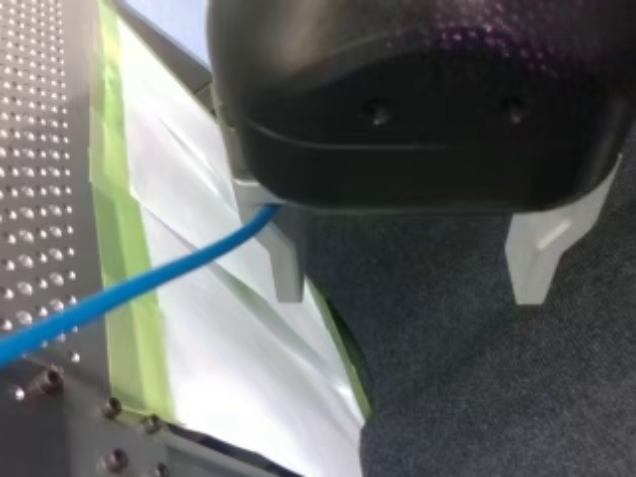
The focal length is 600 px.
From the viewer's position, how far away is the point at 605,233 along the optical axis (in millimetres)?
632

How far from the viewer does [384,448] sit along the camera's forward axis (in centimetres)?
62.2

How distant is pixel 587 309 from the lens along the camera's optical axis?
0.583 m

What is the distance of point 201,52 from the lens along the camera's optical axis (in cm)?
93.6

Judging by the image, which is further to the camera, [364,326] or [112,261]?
[364,326]

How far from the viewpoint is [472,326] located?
2.407ft

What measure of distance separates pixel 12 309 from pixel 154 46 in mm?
668

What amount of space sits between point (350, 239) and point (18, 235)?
0.579 meters

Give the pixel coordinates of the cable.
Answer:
[84, 313]

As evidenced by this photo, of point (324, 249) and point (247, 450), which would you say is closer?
point (247, 450)

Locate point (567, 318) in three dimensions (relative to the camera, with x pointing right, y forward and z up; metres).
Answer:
(0.251, 0.589, -0.081)

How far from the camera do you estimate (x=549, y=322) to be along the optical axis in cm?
60.0

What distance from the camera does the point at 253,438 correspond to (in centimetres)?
43.2

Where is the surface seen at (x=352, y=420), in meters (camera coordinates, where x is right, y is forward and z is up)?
(0.040, 0.690, -0.210)

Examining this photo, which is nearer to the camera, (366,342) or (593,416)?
(593,416)

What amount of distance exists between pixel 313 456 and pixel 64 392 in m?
0.269

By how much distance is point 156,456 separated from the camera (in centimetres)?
32.3

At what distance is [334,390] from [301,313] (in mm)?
106
